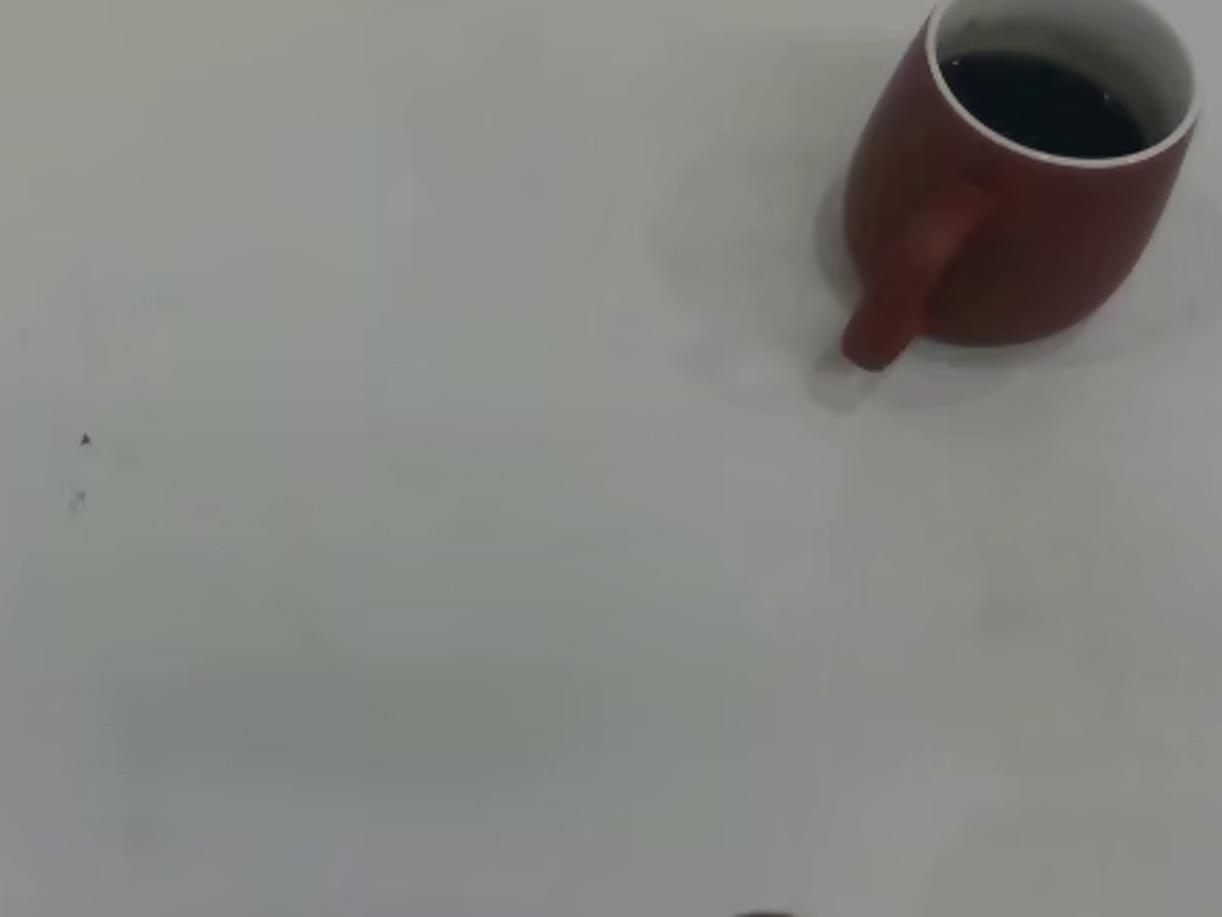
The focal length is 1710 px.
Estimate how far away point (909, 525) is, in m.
0.539
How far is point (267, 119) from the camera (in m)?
0.609
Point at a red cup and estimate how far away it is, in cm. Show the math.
Pixel: (1010, 206)
Endpoints: (872, 118), (1142, 254)
Size in pixels = √((1142 − 872)² + (254 − 118)²) = 302 px
Actual size ≈ 9.1 cm
Depth = focal length × actual size / size in pixels = 1710 × 9.1 / 302 = 51.5 cm
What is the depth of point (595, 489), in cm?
54.6
